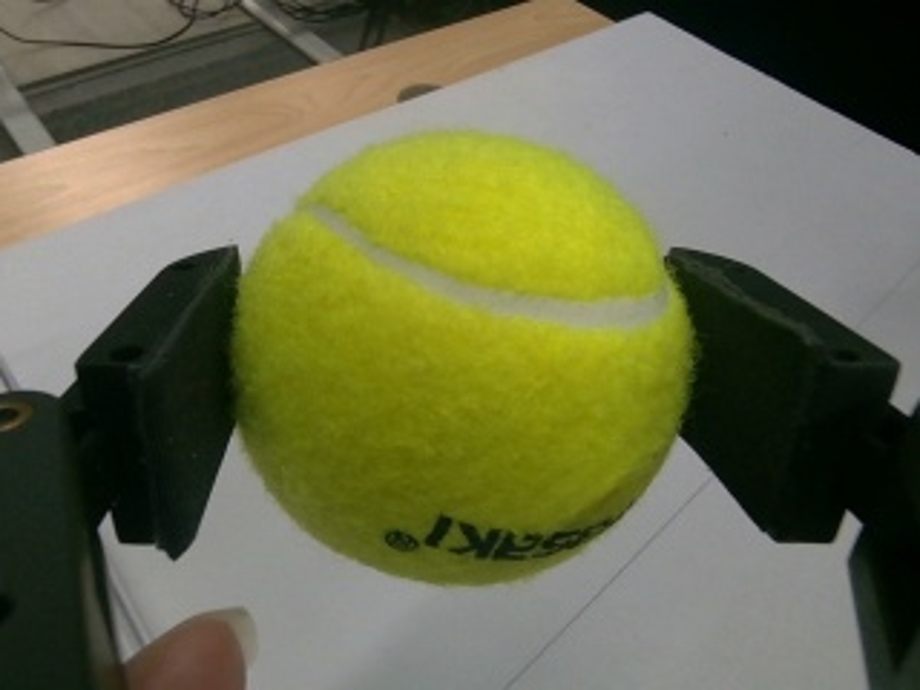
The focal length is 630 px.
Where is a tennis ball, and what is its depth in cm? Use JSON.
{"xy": [464, 326], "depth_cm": 7.7}
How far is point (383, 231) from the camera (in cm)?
8.3
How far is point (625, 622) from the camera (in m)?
0.230
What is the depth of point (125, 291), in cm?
30.1
